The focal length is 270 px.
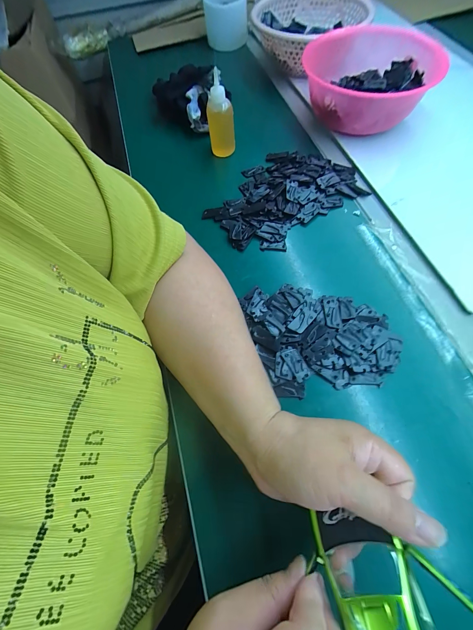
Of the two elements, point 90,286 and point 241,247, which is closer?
point 90,286

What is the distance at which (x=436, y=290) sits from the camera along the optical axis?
0.31 metres

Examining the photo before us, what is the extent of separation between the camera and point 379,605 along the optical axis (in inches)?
5.93

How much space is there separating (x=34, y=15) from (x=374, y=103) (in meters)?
0.82

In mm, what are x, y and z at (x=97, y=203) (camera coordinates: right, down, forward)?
(-93, -74, 182)

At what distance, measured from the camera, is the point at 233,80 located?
0.56 meters

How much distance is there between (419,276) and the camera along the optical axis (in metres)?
0.32

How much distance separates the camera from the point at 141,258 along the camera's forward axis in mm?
226

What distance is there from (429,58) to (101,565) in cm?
65.2

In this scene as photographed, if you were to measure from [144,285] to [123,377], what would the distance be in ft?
0.28

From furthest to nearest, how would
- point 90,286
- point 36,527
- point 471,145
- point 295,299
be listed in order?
point 471,145, point 295,299, point 90,286, point 36,527

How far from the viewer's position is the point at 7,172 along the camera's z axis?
0.462ft

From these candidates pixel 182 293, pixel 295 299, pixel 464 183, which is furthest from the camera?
pixel 464 183

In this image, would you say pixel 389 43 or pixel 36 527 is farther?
pixel 389 43

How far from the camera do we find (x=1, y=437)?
13.5cm

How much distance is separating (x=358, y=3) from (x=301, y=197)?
1.326 ft

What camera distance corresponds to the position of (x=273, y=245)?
35.8cm

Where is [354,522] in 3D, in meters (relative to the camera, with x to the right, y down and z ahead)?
(0.077, 0.135, 0.179)

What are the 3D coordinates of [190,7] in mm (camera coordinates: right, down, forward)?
(-108, -725, 643)

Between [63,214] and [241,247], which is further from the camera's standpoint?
[241,247]

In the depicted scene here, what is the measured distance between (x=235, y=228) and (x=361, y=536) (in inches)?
12.97

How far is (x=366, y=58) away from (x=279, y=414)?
580 millimetres

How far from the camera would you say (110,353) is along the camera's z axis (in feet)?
0.61
